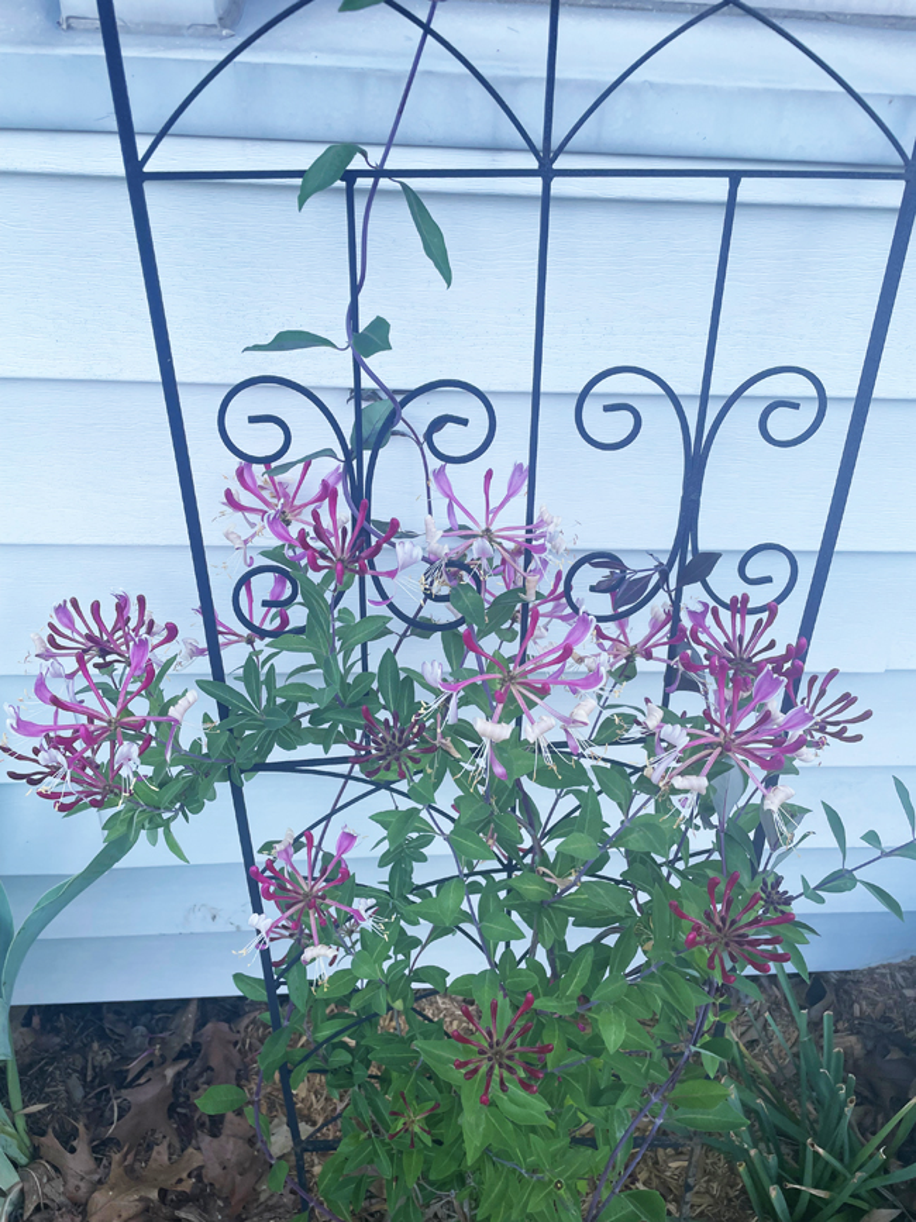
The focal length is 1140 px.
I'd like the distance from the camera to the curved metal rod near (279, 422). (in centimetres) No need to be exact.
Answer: 78 cm
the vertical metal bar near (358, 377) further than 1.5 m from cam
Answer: no
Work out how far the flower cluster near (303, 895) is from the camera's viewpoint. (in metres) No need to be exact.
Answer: 0.78 m
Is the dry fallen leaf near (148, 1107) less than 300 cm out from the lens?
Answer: yes
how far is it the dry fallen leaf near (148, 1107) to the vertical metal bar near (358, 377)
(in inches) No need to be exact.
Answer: 31 in
